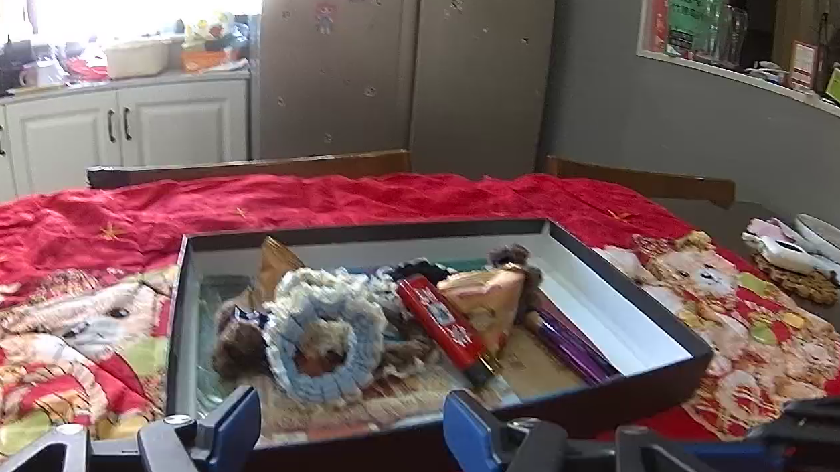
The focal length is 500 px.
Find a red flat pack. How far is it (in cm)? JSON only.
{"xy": [440, 323], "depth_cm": 29.2}
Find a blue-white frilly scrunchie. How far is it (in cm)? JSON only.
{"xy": [326, 337], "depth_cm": 26.9}
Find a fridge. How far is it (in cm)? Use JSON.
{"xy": [410, 5], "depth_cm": 124.7}
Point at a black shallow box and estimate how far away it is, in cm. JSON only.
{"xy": [403, 458], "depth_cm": 21.3}
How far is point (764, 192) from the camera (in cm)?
81.9
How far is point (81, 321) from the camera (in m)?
0.317
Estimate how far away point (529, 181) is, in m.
0.645
